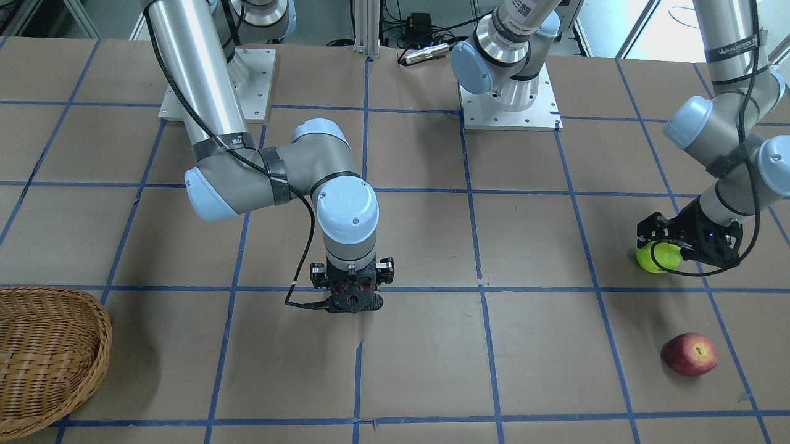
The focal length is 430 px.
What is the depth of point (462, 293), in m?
0.861
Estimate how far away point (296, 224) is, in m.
0.917
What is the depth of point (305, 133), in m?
0.593
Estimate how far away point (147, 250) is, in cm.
87.3
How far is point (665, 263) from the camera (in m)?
0.840
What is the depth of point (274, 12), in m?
0.911
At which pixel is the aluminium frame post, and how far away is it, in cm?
(367, 13), 108.9 cm
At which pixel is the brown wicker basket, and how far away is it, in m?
(55, 342), 0.758 m
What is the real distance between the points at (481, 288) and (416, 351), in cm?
18.5
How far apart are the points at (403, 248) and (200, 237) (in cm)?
42.4
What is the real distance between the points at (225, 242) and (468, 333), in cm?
52.6
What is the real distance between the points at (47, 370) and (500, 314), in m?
0.807
